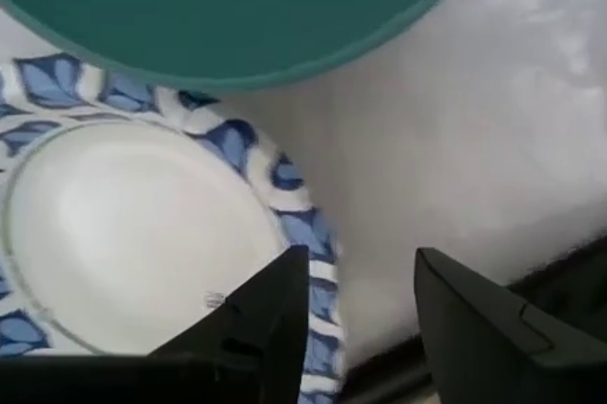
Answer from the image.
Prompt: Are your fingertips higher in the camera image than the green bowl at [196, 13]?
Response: no

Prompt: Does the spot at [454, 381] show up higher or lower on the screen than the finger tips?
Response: lower

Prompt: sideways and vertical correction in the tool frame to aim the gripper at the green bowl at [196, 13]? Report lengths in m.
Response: left 0.05 meters, up 0.06 meters

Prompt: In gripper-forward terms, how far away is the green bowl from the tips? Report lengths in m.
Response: 0.05 meters

